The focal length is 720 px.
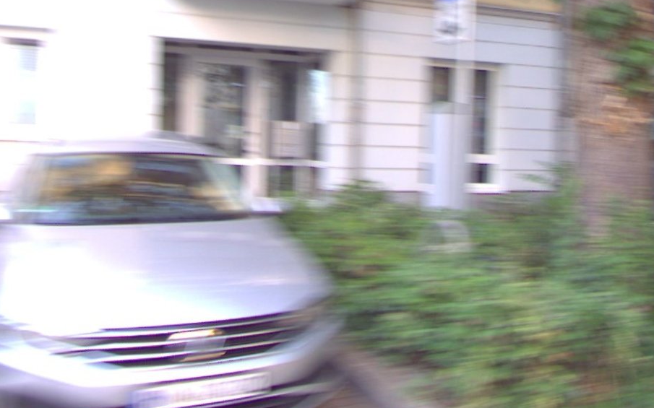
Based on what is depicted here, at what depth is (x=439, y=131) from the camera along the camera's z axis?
8.00m

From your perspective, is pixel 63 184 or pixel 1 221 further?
pixel 63 184

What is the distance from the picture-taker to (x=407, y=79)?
418 inches

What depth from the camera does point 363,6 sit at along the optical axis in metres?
10.2

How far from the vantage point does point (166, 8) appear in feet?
30.1

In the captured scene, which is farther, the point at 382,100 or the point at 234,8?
the point at 382,100

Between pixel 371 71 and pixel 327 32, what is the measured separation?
868 millimetres

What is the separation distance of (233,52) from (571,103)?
279 inches

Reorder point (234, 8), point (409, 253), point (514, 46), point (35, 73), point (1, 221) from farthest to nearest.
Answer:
point (514, 46)
point (234, 8)
point (35, 73)
point (409, 253)
point (1, 221)

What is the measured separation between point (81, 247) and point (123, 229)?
293mm

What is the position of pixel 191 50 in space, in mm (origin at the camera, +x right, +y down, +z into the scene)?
(-2062, -2243, 10702)

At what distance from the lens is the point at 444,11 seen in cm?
811

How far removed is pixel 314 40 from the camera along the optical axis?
9.98 meters

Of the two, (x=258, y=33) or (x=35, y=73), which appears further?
(x=258, y=33)

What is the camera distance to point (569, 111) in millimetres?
4886

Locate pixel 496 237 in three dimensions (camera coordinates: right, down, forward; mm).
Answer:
(1332, 250, 5696)

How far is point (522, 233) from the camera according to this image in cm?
584

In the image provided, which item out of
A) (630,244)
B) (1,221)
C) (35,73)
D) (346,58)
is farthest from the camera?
(346,58)

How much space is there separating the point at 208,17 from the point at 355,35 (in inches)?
84.7

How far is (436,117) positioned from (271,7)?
10.00 feet

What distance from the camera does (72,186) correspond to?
5.36 meters

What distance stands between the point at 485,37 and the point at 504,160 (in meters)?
1.90

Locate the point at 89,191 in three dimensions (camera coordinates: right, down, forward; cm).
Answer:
(-180, -9, 543)
